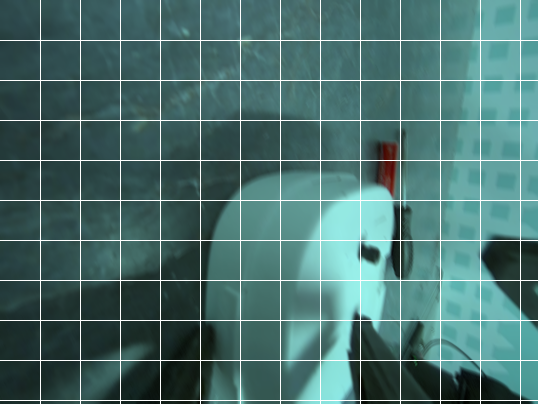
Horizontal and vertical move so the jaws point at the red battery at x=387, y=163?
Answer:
I'd say 0.086 m right and 0.008 m up.
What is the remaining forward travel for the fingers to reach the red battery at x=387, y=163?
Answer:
0.136 m forward.
